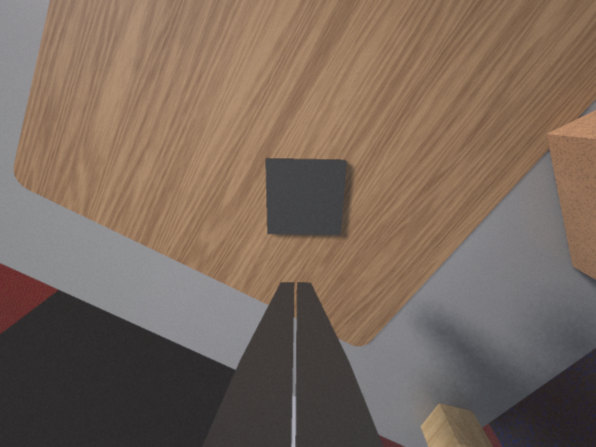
For the jaws to reach the block at 453,428, they need to travel 143 mm right, 210 mm down and 63 mm forward.
For alignment with the spot at pixel 458,337, the direction of travel is right.
The gap between the jaw tips and the tile at 304,196 is about 91 mm.
The forward distance from the fingertips along the approach axis to the spot at pixel 540,307 is 95 mm.
In the end effector's own frame, reaching the spot at pixel 539,142 takes a move of 157 mm right, 39 mm up and 100 mm forward.
Before approaching the spot at pixel 540,307, the arm must first move 204 mm right and 95 mm down.
The spot at pixel 458,337 lies ahead of the gripper tips, along the gripper axis, by 93 mm.
